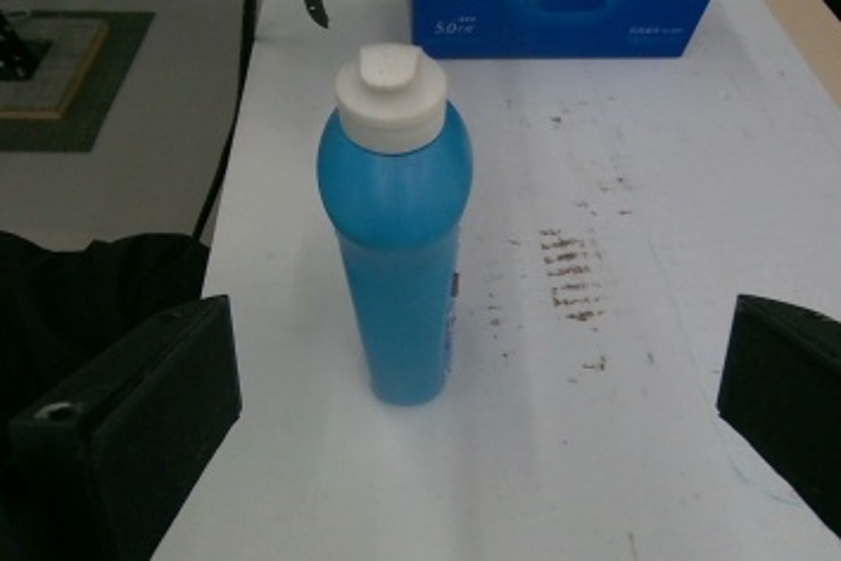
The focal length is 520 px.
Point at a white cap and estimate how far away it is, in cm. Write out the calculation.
Location: (393, 84)
Edge pixels: (390, 43), (390, 153)
Span in pixels = 153 - 43 = 110 px
Real span ≈ 2.9 cm
Depth = focal length * real span / span in pixels = 520 * 2.9 / 110 = 13.7 cm
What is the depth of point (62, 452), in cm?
5.5
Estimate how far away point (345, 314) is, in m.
0.32
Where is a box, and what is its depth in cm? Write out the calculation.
Location: (462, 29)
Edge pixels: (412, 28), (692, 28)
Span in pixels = 692 - 412 = 280 px
Real span ≈ 24.2 cm
Depth = focal length * real span / span in pixels = 520 * 24.2 / 280 = 44.9 cm
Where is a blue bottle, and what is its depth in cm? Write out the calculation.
Location: (395, 169)
Edge pixels: (333, 224), (457, 224)
Span in pixels = 457 - 333 = 124 px
Real span ≈ 4.0 cm
Depth = focal length * real span / span in pixels = 520 * 4.0 / 124 = 16.8 cm
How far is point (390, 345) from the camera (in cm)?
22.5
